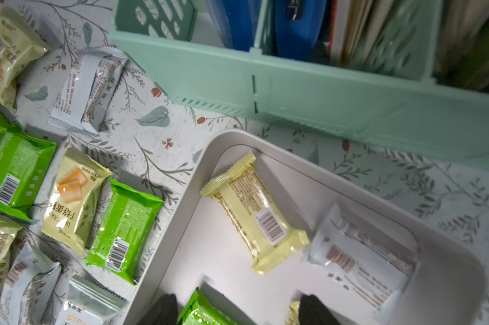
From the image, estimate how long the pale yellow packet near x=82, y=175 really is. Answer: approx. 8.1 centimeters
Teleop here, how wide is the pale yellow packet near x=82, y=175 so I can set the jaws? Answer: approx. 4.3 centimeters
Looking at this photo, what's the depth of the whitish packet near x=31, y=278? Answer: approx. 18.7 centimeters
Along the viewing direction, how far away is the pale yellow packet near x=82, y=175? Answer: approx. 19.5 centimeters
What's the camera's distance to the green packet near x=132, y=210? Answer: approx. 19.2 centimeters
